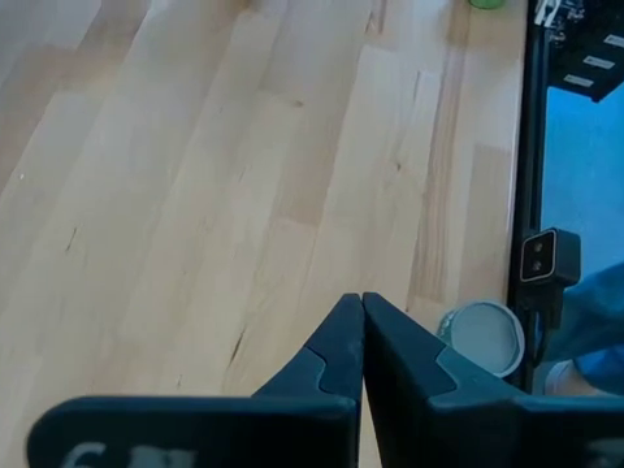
Question: Which sits closer to the camera, the pale-topped can at (485, 337) or the black frame rail at (524, 170), in this frame? Answer in a sentence.
Answer: When the pale-topped can at (485, 337) and the black frame rail at (524, 170) are compared by distance to the camera, the closer is the pale-topped can.

Question: Distance of the point at (209, 154) relative to the pale-topped can at (485, 337)? Answer in a sentence.
Answer: distance from the pale-topped can at (485, 337) to the point at (209, 154) is roughly 0.30 m

Question: In this picture, how far from the camera is the point at (446, 168)? Answer in a sentence.
Answer: Seen from the camera, the point at (446, 168) lies at a depth of 0.43 m.

Question: camera to the point at (538, 182) distance pls
Answer in a sentence.
Answer: The distance from the camera to the point at (538, 182) comes out to 0.44 m.

Question: Depth of the point at (326, 311) from the viewer? Answer in a sentence.
Answer: In this image, the depth of the point at (326, 311) is roughly 0.37 m.

